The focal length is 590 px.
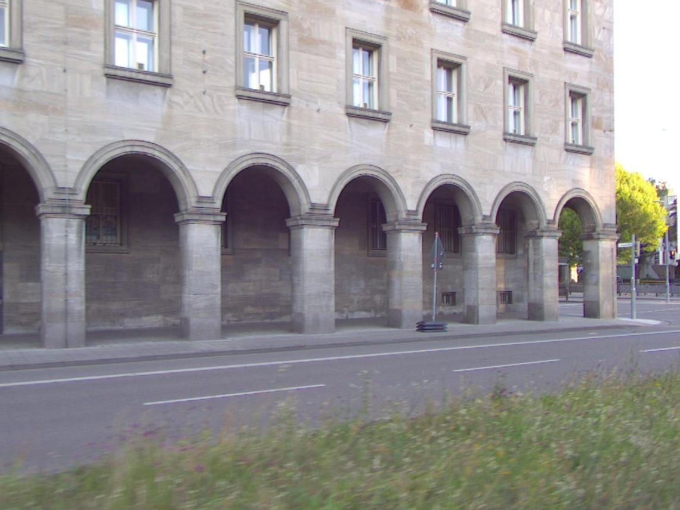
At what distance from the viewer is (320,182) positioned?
1775 cm

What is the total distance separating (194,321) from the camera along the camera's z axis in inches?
595

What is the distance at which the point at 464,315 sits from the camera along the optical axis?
22.0 metres

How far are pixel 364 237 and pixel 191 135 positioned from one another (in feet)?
31.5

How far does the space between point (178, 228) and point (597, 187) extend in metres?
18.6

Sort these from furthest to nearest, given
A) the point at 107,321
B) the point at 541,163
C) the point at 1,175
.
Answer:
1. the point at 541,163
2. the point at 107,321
3. the point at 1,175

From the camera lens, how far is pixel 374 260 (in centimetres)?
2351

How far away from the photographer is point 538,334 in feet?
58.0

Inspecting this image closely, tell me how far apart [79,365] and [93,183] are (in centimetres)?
1038

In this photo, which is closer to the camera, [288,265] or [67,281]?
[67,281]

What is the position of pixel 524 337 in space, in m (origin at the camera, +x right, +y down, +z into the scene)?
(4.91, 2.16, 16.84)

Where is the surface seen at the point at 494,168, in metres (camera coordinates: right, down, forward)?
(5.48, -3.00, 22.47)

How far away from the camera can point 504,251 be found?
28184 millimetres

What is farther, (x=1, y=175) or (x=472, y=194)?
(x=472, y=194)

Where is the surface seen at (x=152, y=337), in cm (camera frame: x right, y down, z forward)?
(-472, 200, 1426)

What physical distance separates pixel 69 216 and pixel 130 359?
13.3ft

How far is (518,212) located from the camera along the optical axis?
28.9 meters

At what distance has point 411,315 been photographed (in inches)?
783

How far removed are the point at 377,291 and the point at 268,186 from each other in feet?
20.2

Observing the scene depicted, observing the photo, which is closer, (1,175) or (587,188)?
(1,175)

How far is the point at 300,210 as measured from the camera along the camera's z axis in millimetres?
17323

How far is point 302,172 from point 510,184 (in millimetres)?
9305

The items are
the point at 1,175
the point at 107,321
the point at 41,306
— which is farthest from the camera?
the point at 107,321
